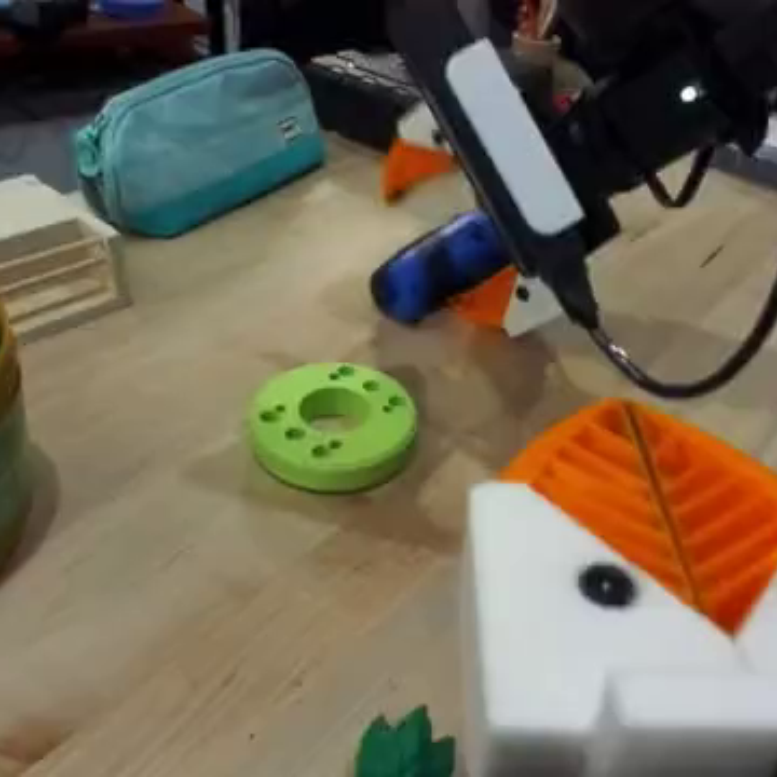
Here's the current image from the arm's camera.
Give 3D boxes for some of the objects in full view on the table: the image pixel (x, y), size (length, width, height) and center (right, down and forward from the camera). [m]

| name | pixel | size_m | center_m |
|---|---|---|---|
| green plastic ring | [331, 426] | [0.084, 0.081, 0.021] | [-0.029, 0.023, 0.418] |

